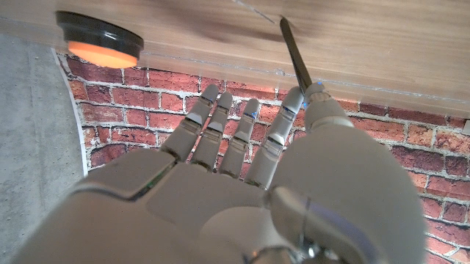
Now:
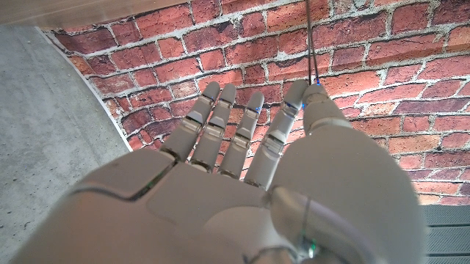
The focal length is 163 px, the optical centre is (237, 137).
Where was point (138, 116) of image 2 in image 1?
[112, 150]
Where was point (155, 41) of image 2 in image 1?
[159, 92]
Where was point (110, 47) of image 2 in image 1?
[115, 82]
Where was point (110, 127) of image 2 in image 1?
[76, 153]
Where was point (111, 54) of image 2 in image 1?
[112, 88]
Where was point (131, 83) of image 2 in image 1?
[120, 117]
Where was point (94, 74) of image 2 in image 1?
[86, 100]
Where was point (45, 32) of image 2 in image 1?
[58, 54]
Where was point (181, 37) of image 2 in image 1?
[183, 97]
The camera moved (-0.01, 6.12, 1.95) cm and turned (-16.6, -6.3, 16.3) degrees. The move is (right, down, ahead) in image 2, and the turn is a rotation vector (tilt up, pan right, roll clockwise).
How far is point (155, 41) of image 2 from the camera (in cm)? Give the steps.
Match in image 1: (159, 92)
Lens distortion: small, but non-square pixels can throw off triangulation
Depth: about 57.9 cm
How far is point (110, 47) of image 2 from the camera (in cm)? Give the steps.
Match in image 1: (115, 82)
Lens distortion: small, but non-square pixels can throw off triangulation
Depth: about 59.4 cm
